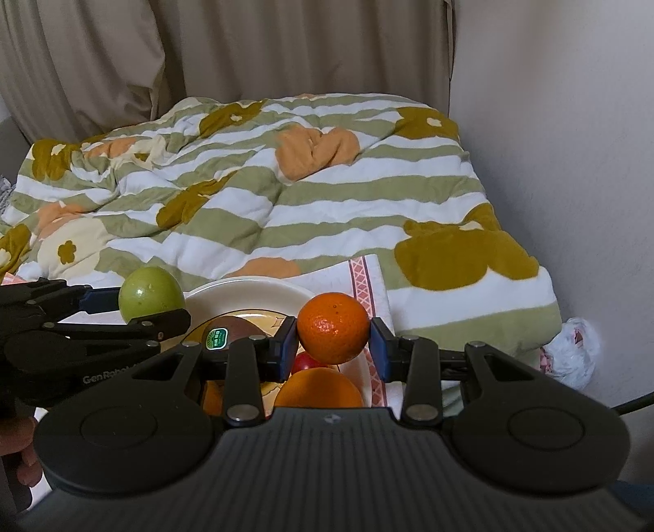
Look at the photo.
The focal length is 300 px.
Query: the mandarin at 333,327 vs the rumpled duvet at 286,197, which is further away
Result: rumpled duvet
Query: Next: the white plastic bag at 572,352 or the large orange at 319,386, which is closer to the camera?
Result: large orange
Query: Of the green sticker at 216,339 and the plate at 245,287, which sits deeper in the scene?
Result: plate
